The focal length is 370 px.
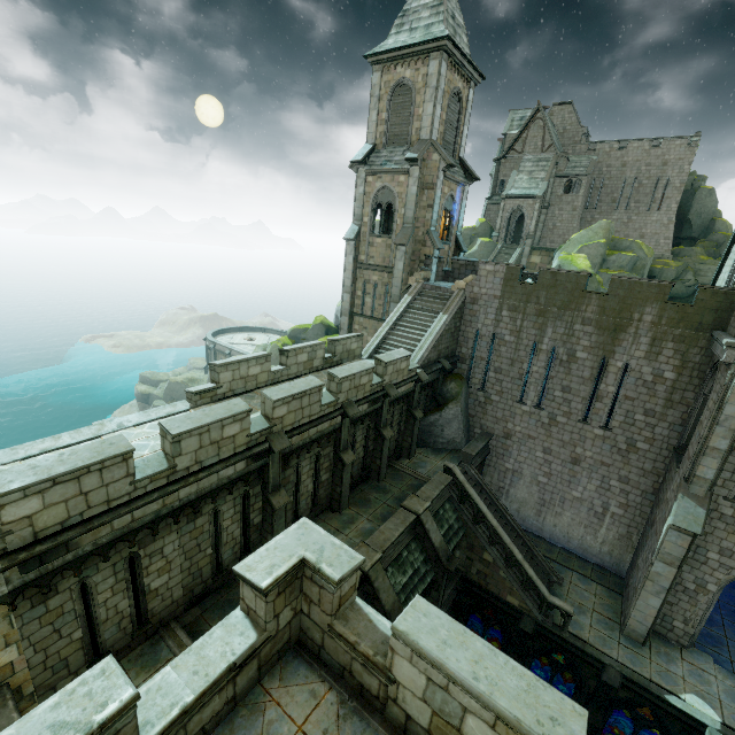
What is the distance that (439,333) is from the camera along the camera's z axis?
19969 mm

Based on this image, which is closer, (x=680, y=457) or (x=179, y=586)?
(x=179, y=586)

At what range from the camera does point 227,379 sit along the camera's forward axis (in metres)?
13.5

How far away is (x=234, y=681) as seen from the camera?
4605 mm

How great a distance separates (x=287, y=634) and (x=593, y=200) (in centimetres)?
5578

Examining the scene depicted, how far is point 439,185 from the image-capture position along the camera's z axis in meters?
22.8

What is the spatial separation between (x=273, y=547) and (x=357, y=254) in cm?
2324

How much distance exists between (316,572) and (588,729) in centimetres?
1908

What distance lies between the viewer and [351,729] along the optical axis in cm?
467

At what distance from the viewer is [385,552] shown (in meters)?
13.4

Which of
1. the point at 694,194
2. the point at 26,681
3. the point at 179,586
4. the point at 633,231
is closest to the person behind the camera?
the point at 26,681

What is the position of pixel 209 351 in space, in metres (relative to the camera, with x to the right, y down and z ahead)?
(-23.46, -2.30, 54.59)

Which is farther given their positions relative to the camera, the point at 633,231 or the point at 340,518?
the point at 633,231

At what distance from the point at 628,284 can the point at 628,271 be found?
80.6 ft

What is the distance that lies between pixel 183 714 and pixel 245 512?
7.96m

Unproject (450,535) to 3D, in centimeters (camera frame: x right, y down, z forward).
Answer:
(372, 751, 1641)

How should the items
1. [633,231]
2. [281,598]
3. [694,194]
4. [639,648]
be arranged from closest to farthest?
[281,598] < [639,648] < [633,231] < [694,194]

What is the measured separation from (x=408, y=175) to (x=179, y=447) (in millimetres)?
20821

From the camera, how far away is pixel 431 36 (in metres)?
20.8

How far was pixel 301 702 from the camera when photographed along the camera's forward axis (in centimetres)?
489

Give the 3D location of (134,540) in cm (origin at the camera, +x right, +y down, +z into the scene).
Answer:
(-556, 413, 878)

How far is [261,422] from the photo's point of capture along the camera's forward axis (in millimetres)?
11109

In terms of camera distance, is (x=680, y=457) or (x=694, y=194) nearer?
(x=680, y=457)
